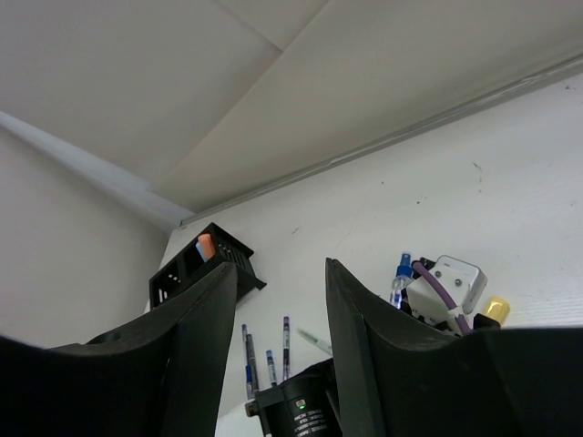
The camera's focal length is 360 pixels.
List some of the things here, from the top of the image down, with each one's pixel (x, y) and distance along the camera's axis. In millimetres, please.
1. orange marker: [205, 240]; 682 mm
2. black plastic organizer: [188, 267]; 697 mm
3. black plastic device: [304, 404]; 303 mm

